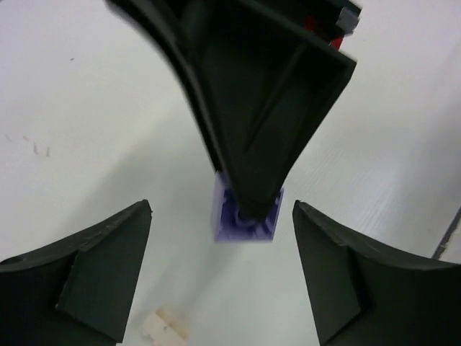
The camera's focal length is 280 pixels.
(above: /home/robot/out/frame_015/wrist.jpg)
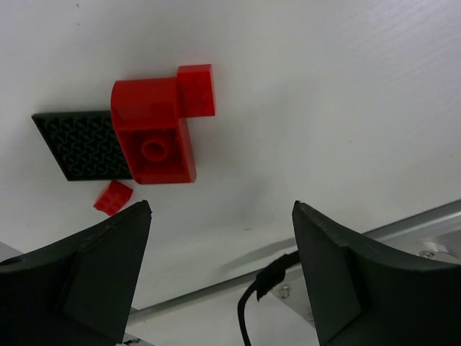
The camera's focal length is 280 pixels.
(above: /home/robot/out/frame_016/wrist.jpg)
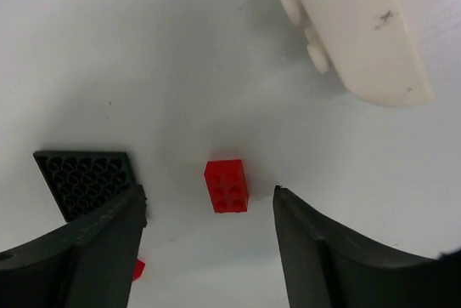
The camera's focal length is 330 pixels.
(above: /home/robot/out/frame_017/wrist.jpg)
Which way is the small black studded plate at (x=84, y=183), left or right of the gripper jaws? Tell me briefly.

Confirmed: left.

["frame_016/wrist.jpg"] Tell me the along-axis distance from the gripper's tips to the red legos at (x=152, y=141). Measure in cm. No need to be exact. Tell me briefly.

2 cm or so.

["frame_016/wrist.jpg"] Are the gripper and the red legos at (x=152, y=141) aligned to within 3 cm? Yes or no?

no

